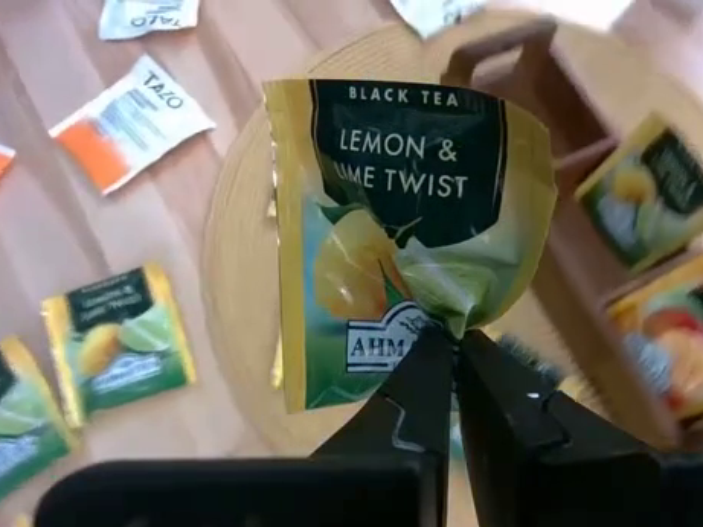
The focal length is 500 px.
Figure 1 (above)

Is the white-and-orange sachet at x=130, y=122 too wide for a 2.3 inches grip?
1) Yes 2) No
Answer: 1) Yes
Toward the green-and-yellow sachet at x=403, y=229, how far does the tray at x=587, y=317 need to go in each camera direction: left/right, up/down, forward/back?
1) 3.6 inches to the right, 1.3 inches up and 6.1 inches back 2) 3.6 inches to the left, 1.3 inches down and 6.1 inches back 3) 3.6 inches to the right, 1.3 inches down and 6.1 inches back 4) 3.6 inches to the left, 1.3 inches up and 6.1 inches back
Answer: 4) 3.6 inches to the left, 1.3 inches up and 6.1 inches back
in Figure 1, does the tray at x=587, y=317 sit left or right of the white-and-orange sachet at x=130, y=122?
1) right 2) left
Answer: 1) right
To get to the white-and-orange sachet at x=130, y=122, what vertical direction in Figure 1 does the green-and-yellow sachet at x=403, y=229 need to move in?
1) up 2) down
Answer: 1) up
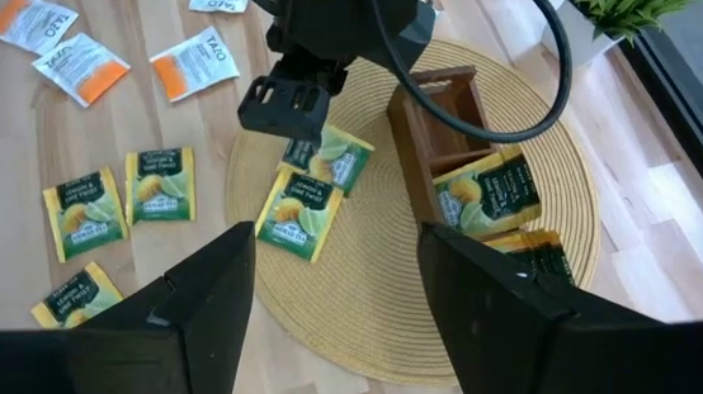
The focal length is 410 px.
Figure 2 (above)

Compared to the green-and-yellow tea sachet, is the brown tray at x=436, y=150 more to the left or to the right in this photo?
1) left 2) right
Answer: 2) right
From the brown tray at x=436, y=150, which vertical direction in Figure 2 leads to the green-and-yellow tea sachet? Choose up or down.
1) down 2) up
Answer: 1) down
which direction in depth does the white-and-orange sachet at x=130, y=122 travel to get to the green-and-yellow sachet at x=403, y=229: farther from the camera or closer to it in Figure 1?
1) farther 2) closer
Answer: 2) closer
